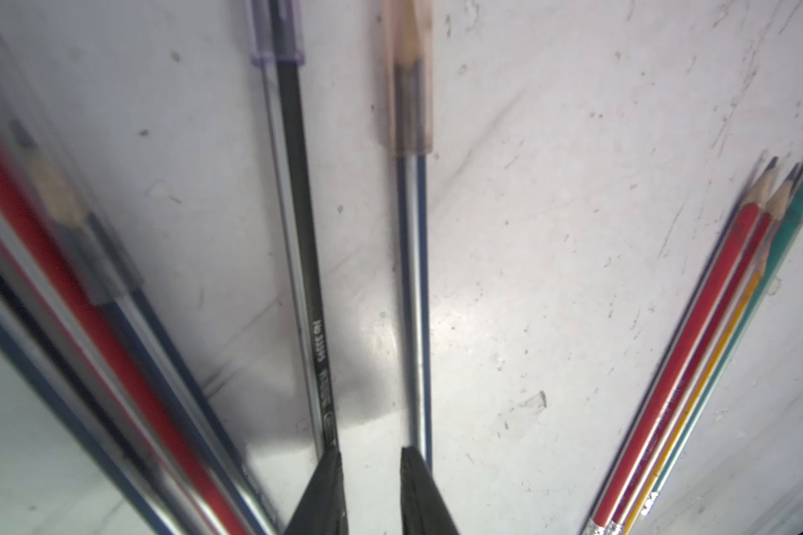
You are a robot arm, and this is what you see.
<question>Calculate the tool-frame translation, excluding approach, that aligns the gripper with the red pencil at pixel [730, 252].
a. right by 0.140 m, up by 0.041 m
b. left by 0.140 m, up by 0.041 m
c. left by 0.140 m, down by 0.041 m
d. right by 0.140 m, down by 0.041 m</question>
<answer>a.</answer>
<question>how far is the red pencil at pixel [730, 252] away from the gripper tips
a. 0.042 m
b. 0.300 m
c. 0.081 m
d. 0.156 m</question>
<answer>d.</answer>
